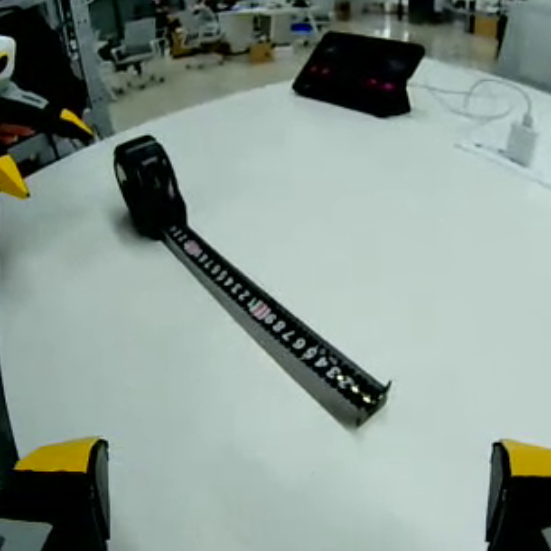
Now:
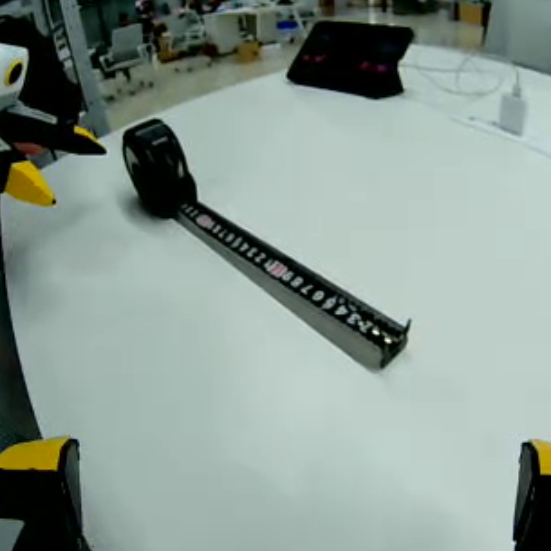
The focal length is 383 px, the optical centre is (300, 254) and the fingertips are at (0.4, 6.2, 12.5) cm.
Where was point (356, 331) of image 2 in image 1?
[334, 387]
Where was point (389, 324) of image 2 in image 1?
[369, 382]
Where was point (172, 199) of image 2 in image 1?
[161, 221]
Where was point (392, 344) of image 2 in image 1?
[370, 404]
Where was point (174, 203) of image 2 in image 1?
[162, 225]
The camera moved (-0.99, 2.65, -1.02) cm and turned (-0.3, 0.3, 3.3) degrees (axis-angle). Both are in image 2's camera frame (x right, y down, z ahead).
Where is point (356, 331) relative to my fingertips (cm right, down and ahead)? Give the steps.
In image 1: (334, 387)
Lens distortion: small
Without the rotation = (334, 387) rotated by (0.3, -0.3, -3.3) degrees = (339, 383)
Shift in y = 383 - 331 = 52 px
Pixels from centre = 383 - 254 = 129 px
Depth = (focal length · move down - pixels from centre · move ahead) / shift = (383 · 2.65 - 129 · (-1.02)) / 52 = (1014.95 - (-131.58)) / 52 = 1146.53 / 52 = 22.0 cm
Right of the camera = (x - centre x) · depth / focal length = (356 - 300) · 22.0 / 383 = 3.2 cm
Down from the camera = (y - centre y) · depth / focal length = (331 - 254) · 22.0 / 383 = 4.4 cm
From the fingertips = (right, down, depth) - fingertips = (3.2, 4.4, 22.0) - (0.4, 6.2, 12.5) = (2.8, -1.8, 9.5) cm
Between the fingers? no
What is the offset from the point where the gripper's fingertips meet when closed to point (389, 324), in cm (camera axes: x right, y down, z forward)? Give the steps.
In image 1: (369, 382)
Lens distortion: small
Without the rotation = (369, 382) rotated by (0.3, -0.3, -3.3) degrees = (374, 376)
Shift in y = 376 - 324 = 52 px
Pixels from centre = 376 - 254 = 122 px
Depth = (focal length · move down - pixels from centre · move ahead) / shift = (383 · 2.65 - 122 · (-1.02)) / 52 = (1014.95 - (-124.44)) / 52 = 1139.39 / 52 = 21.9 cm
Right of the camera ≈ 5.2 cm
Down from the camera ≈ 4.1 cm
From the fingertips = (right, down, depth) - fingertips = (5.2, 4.1, 21.9) - (0.4, 6.2, 12.5) = (4.8, -2.1, 9.4) cm
Between the fingers? no
